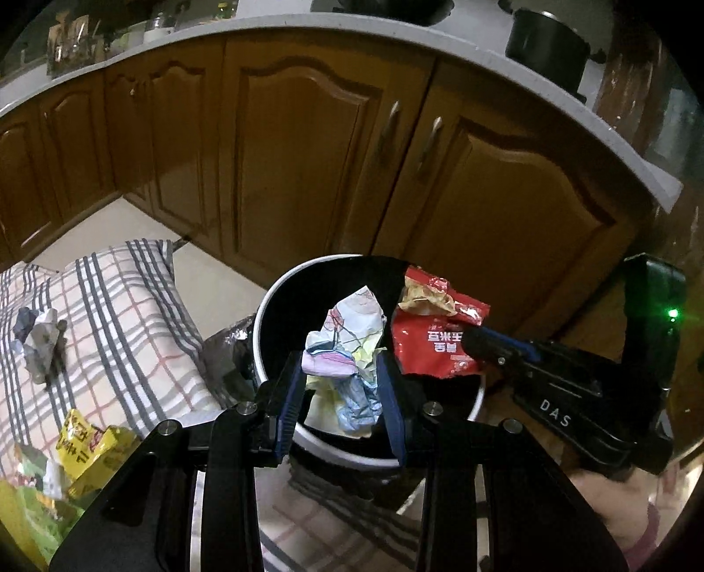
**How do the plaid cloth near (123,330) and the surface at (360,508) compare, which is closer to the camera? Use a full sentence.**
Comparing how far the plaid cloth near (123,330) and the surface at (360,508) are from the camera, the nearer is the surface at (360,508).

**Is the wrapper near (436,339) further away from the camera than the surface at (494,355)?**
Yes.

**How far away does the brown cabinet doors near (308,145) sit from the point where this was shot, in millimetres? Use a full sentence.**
Relative to the camera, the brown cabinet doors near (308,145) sits at a depth of 478 millimetres.

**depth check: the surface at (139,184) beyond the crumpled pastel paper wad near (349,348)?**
Yes.

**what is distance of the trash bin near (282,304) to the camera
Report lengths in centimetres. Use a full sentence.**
The estimated depth of the trash bin near (282,304) from the camera is 23.3 centimetres.

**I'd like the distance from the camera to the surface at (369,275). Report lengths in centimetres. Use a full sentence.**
In this image, the depth of the surface at (369,275) is roughly 27.7 centimetres.

